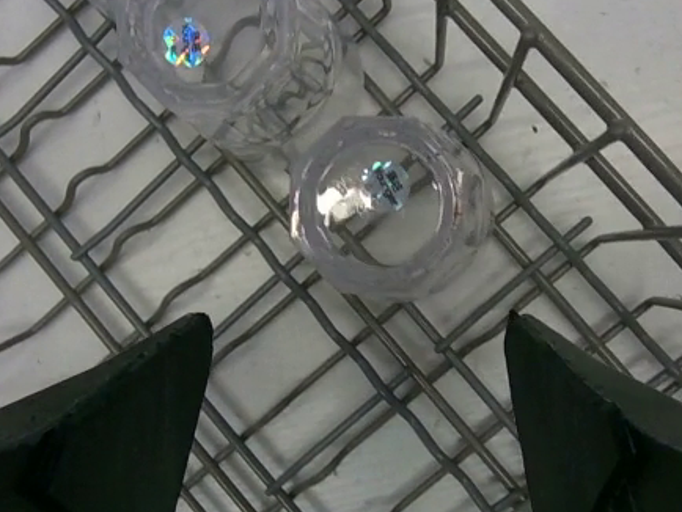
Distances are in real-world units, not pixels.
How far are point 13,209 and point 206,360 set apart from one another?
14.8 centimetres

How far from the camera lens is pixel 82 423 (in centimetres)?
8.9

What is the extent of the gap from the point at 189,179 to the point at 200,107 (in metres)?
0.08

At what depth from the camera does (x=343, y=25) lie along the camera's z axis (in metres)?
0.23

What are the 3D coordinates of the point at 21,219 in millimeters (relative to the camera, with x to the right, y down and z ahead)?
(-126, -15, 251)

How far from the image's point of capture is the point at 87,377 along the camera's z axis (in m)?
0.10

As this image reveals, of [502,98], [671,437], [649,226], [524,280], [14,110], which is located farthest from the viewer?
[14,110]

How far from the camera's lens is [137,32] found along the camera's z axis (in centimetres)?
16.6

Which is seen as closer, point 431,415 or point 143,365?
point 143,365

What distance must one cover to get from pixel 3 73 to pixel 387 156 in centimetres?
18.2

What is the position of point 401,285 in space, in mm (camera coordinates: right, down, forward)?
(16, 7, 157)

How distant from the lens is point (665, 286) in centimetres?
21.4

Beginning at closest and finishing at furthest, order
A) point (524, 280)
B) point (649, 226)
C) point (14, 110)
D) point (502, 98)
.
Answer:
point (649, 226) < point (502, 98) < point (524, 280) < point (14, 110)

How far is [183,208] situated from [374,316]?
8.5cm

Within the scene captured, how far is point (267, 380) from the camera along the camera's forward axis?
0.24 meters

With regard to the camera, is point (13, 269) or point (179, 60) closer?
point (179, 60)

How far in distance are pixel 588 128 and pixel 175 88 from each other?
14.5cm

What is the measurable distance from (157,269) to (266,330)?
0.160ft

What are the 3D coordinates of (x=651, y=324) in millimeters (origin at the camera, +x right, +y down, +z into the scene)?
(113, 25, 215)

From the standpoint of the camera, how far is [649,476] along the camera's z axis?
0.07 metres

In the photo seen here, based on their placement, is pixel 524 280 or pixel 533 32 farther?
pixel 524 280

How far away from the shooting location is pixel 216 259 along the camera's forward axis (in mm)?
237

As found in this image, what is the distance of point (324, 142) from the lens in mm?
156
